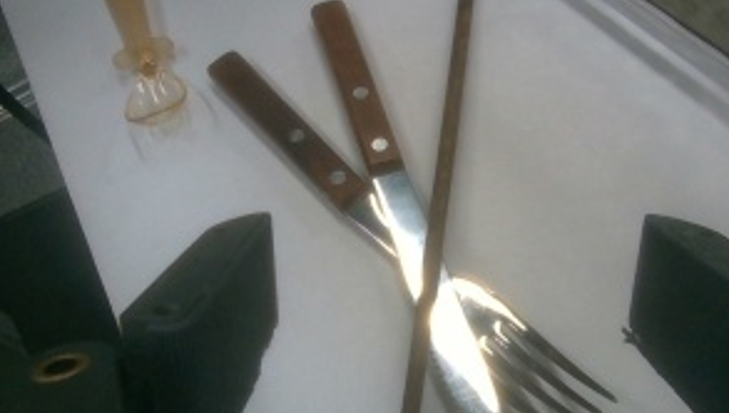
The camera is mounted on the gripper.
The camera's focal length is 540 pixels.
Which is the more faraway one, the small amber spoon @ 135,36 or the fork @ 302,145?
The small amber spoon
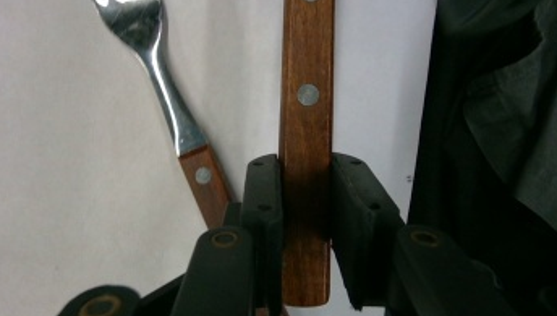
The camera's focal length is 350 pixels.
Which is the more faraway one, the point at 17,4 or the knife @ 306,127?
The point at 17,4
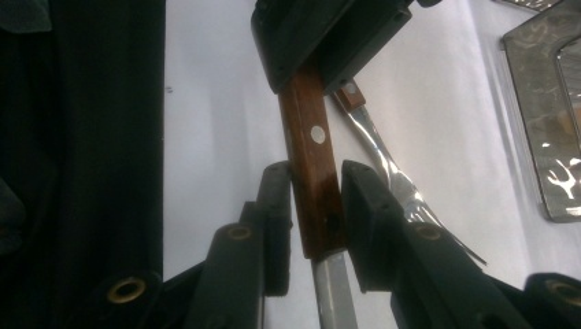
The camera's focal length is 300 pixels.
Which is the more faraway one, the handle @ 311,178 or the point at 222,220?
The point at 222,220
